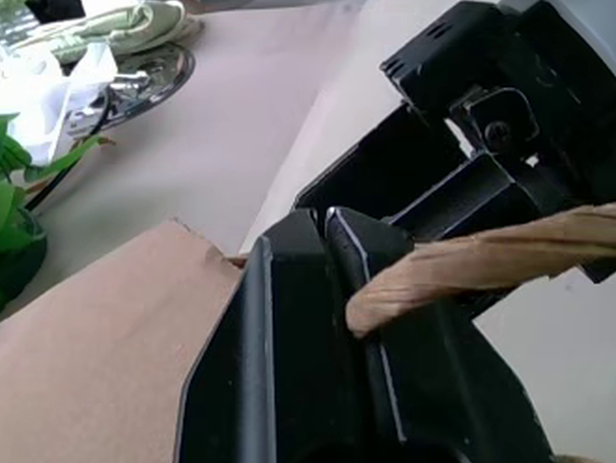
Input: closer to camera: the point at (238, 146) or the point at (2, 90)?
Output: the point at (238, 146)
Input: How distant is the point at (2, 90) from the point at (590, 168)?
Output: 57.1 centimetres
Input: distance the point at (534, 120) and the point at (559, 107)
Output: 0.6 centimetres
Input: distance camera the point at (559, 107)
Output: 15.4 centimetres
Input: I'd like the distance from the camera to the point at (534, 120).
Output: 15.3 centimetres
Input: How far does the point at (176, 43) lie from the point of view of this shot?
Output: 73.1 centimetres
